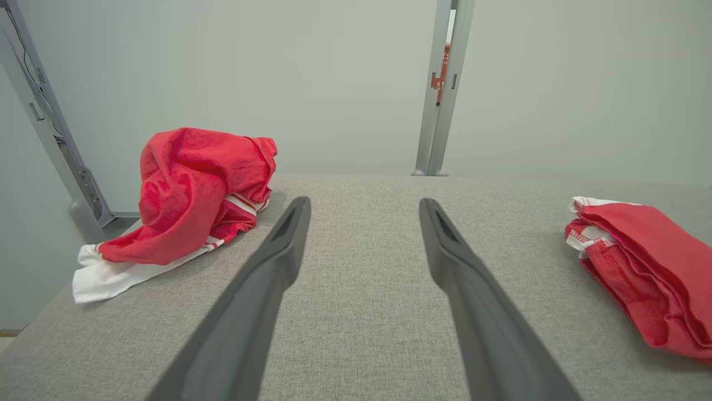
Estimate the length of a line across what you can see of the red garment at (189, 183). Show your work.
Real size: about 13.2 cm
Opposite edges: (180, 256), (197, 128)
Apparent size = sqrt((197 - 180)^2 + (256 - 128)^2) = 129 px
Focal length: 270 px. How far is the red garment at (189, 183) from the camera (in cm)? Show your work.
Depth = focal length * real size / apparent size = 270 * 13.2 / 129 = 27.6 cm
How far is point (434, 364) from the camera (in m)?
0.194
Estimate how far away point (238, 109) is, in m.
0.689
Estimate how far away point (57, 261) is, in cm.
54.2
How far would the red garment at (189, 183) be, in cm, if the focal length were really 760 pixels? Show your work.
Depth = focal length * real size / apparent size = 760 * 13.2 / 129 = 77.8 cm
